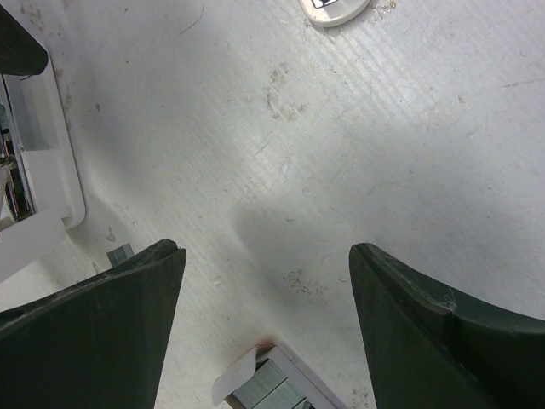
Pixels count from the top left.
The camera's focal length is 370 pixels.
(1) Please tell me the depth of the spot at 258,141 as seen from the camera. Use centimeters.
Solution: I'd estimate 17.4 cm.
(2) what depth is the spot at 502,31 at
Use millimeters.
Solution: 139 mm, roughly.
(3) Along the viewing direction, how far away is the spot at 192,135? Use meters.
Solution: Approximately 0.184 m.
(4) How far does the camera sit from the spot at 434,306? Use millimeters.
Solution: Maybe 81 mm.
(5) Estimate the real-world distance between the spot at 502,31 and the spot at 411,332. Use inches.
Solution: They're about 4.8 in apart.
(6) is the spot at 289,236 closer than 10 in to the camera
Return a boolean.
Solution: true
